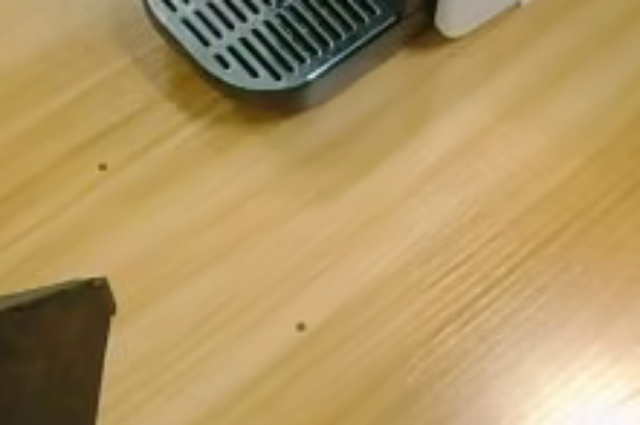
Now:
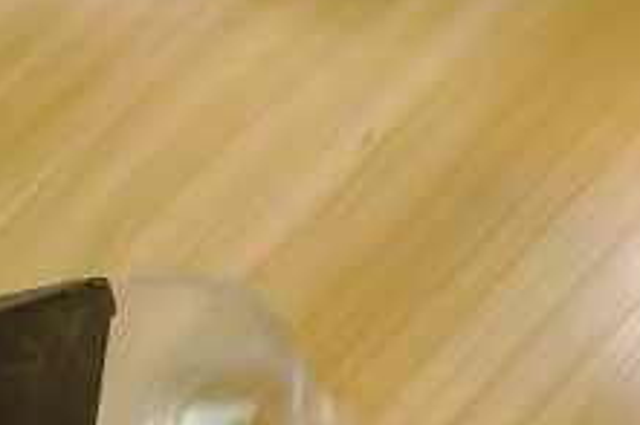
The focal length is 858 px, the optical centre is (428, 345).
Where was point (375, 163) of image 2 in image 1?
[310, 350]
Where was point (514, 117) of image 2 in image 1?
[461, 324]
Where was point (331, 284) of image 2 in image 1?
out of view
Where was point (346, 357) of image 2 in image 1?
out of view
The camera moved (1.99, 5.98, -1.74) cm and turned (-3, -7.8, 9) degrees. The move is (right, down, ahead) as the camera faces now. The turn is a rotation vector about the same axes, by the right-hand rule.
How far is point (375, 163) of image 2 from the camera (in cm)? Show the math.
Same point in image 1: (310, 350)
Lens distortion: small
With the camera's turn undone = (310, 350) rotated by (3, 7.8, -9) degrees = (426, 314)
Disparity in y = 314 - 163 = 151 px
Pixels from centre = 314 - 345 = -31 px
Depth = (focal length · move down - pixels from centre · move ahead) / disparity = (858 · 5.98 - (-31) · (-1.74)) / 151 = (5130.84 - 53.94) / 151 = 5076.9 / 151 = 33.6 cm
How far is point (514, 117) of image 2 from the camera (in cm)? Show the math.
Same point in image 1: (461, 324)
Lens distortion: small
With the camera's turn undone = (461, 324) rotated by (3, 7.8, -9) degrees = (572, 264)
Disparity in y = 264 - 117 = 147 px
Pixels from centre = 264 - 345 = -81 px
Depth = (focal length · move down - pixels from centre · move ahead) / disparity = (858 · 5.98 - (-81) · (-1.74)) / 147 = (5130.84 - 140.94) / 147 = 4989.9 / 147 = 33.9 cm
